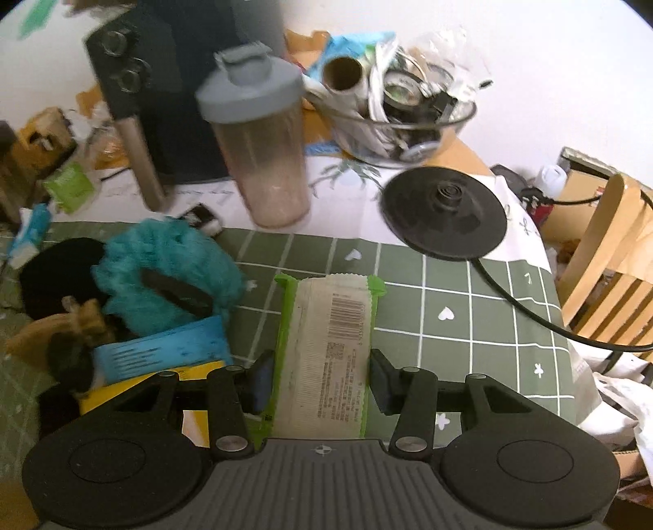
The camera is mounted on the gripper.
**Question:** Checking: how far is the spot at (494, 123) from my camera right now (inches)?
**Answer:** approx. 19.4 inches

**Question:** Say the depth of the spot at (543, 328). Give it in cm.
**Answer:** approx. 23.2 centimeters

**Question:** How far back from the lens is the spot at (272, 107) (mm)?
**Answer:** approx. 192 millimeters

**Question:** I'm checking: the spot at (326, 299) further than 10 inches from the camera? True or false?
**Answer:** false

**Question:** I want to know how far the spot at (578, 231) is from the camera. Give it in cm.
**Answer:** approx. 51.7 centimeters

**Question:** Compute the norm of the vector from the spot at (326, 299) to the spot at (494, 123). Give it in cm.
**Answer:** approx. 59.4 centimeters

